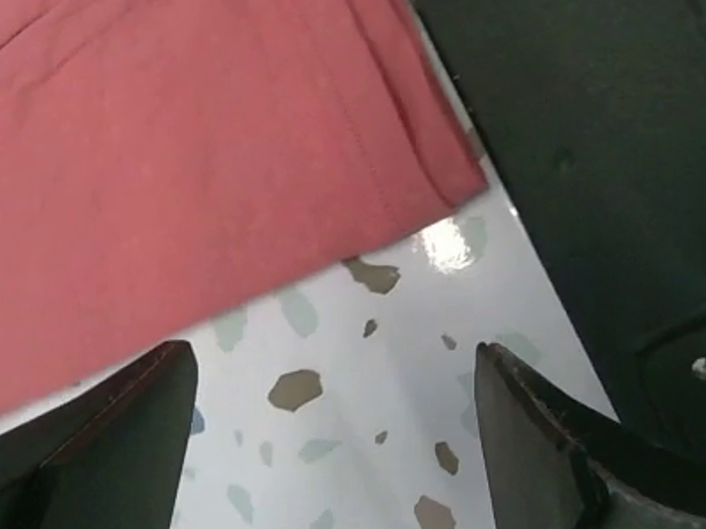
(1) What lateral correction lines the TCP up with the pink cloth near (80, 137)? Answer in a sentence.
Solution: The arm's lateral step to align the jaws with the pink cloth near (80, 137) is 0.096 metres left.
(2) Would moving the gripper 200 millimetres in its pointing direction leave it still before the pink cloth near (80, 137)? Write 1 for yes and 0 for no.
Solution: 0
